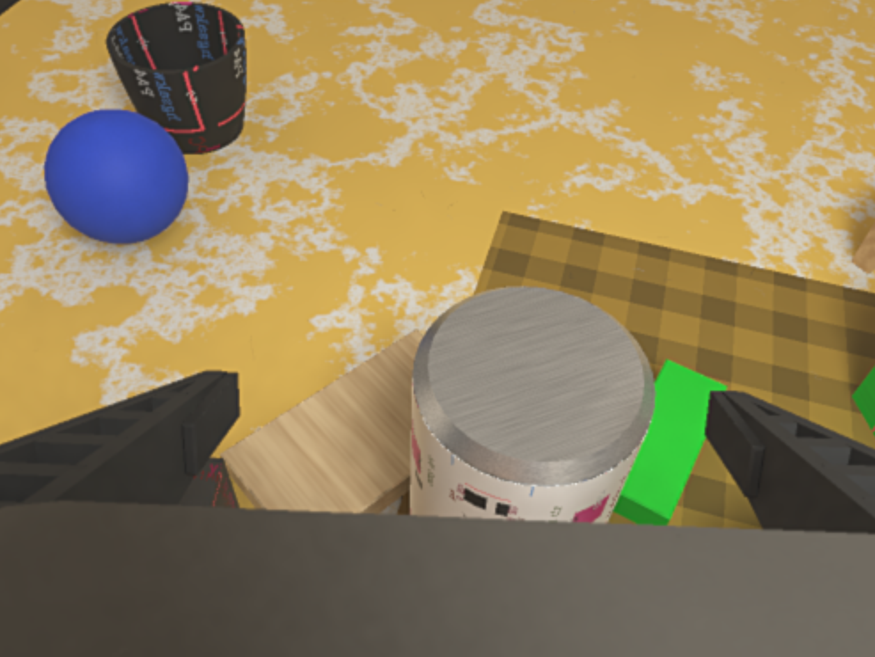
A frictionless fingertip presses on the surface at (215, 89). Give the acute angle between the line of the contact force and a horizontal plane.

7 degrees

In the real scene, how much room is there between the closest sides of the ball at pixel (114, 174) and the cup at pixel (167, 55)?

2 cm

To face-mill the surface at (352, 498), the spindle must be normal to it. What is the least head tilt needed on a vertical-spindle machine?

0 degrees

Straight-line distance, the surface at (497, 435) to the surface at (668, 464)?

14 cm

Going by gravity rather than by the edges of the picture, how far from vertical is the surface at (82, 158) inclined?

54 degrees

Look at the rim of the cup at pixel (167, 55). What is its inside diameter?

6 cm

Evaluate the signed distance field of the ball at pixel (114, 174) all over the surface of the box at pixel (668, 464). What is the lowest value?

24 cm

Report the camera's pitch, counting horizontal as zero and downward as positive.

50 degrees

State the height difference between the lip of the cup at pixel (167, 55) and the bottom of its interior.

5 cm

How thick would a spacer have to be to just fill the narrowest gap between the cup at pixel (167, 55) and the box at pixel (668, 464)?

27 cm

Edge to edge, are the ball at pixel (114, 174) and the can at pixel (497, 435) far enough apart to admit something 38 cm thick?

Nope

